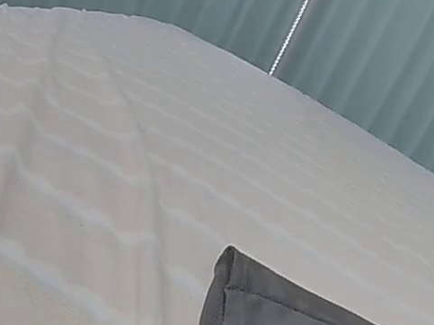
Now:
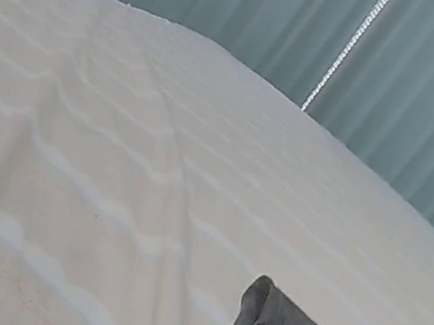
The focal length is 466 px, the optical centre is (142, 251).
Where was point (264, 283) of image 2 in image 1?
[231, 252]
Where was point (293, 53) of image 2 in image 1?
[252, 20]
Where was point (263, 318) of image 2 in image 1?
[232, 281]
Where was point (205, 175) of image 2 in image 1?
[173, 166]
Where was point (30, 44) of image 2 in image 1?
out of view
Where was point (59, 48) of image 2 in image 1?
[26, 77]
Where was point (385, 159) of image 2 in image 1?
[360, 104]
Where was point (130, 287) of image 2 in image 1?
[117, 277]
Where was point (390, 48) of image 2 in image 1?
out of view
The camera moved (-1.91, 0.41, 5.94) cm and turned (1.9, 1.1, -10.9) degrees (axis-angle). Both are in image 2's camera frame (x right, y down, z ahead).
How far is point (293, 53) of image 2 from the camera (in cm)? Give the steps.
Match in image 1: (252, 20)
Lens distortion: too large to triangulate
Depth by eye: about 153.9 cm
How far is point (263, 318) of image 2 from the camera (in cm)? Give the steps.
Match in image 1: (232, 281)
Lens distortion: small
With the camera's turn undone = (232, 281) rotated by (-1.9, -1.1, 10.9) degrees = (214, 312)
Disparity in x = 214 - 263 = -49 px
Pixels from centre = 214 - 142 = 72 px
Depth = (focal length * move right - pixels from centre * move ahead) / disparity = (466 * (-1.91) - 72 * 5.94) / (-49) = (-890.06 - 427.68) / (-49) = -1317.74 / (-49) = 26.9 cm
